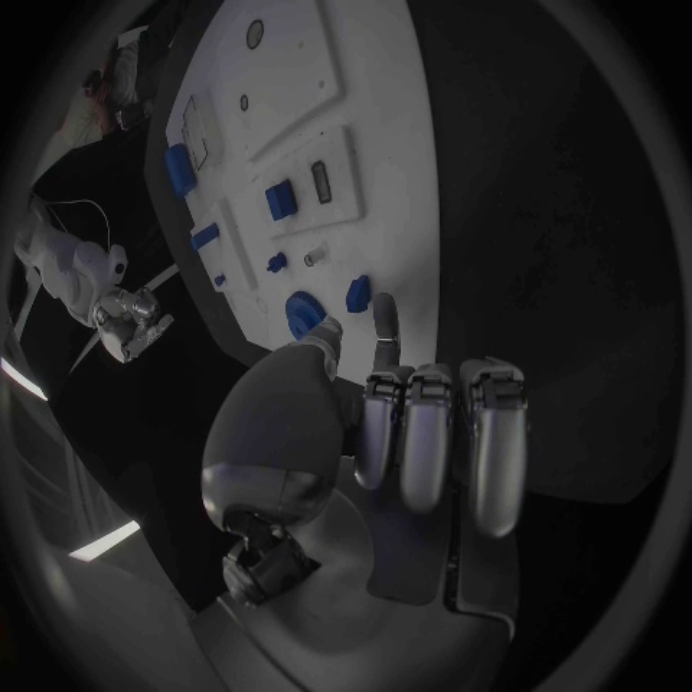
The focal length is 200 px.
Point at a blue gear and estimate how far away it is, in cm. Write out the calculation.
Position in the image: (303, 313)
Opposite edges: (288, 323), (316, 300)
Span in pixels = √((316 − 288)² + (323 − 300)²) = 36 px
Actual span ≈ 4.0 cm
Depth = focal length × actual span / span in pixels = 200 × 4.0 / 36 = 22.2 cm
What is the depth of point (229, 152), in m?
0.146
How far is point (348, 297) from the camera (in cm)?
14.5
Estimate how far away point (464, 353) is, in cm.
14.5
